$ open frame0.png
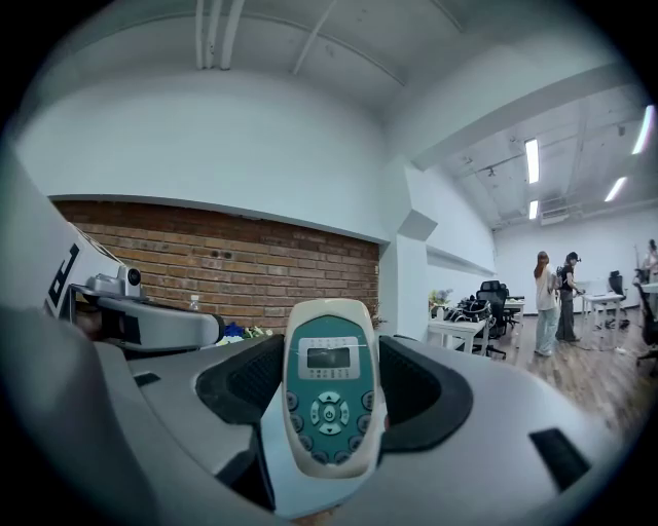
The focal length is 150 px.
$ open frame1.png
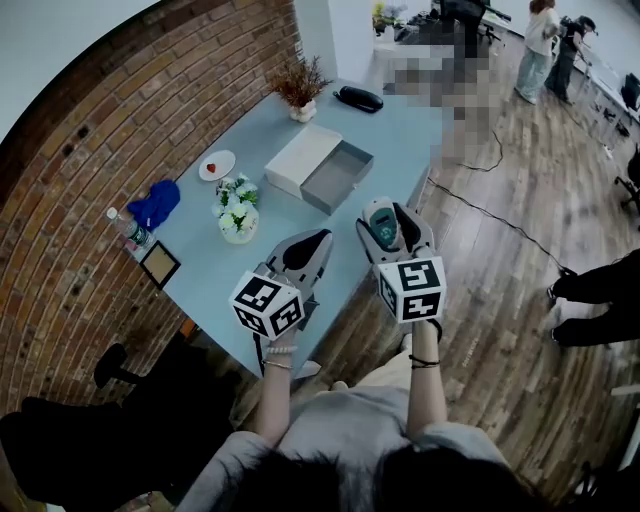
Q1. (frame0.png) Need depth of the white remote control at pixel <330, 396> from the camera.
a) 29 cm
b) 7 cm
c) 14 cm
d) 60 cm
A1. b) 7 cm

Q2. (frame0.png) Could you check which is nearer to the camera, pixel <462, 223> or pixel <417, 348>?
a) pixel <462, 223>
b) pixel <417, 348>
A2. b) pixel <417, 348>

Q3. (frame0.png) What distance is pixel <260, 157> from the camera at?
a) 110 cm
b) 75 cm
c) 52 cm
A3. b) 75 cm

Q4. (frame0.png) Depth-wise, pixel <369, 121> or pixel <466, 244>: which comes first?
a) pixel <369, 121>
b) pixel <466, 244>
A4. a) pixel <369, 121>

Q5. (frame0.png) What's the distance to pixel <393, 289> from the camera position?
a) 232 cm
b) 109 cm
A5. b) 109 cm

